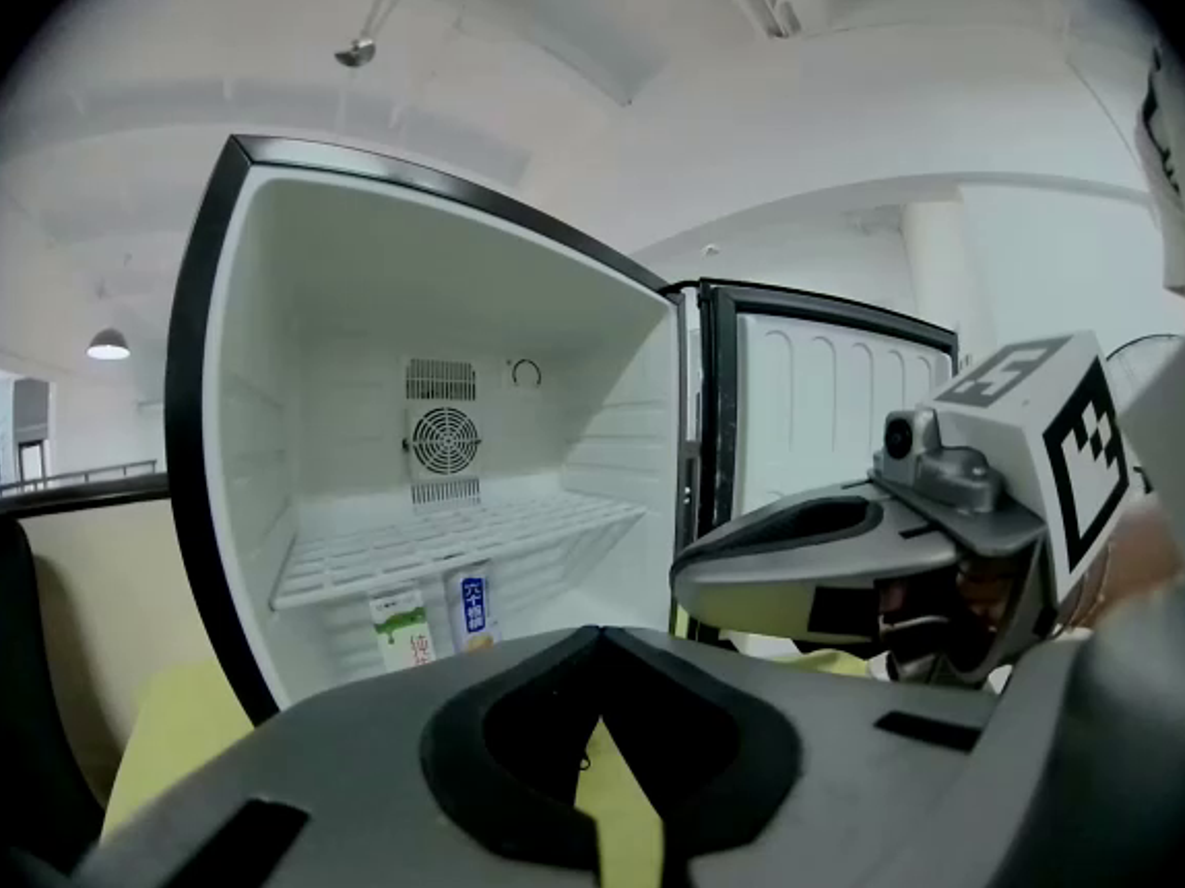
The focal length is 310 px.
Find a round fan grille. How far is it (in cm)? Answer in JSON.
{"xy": [446, 440], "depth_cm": 35.7}
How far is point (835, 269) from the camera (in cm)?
127.3
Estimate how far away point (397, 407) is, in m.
0.316
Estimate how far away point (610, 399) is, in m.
0.398
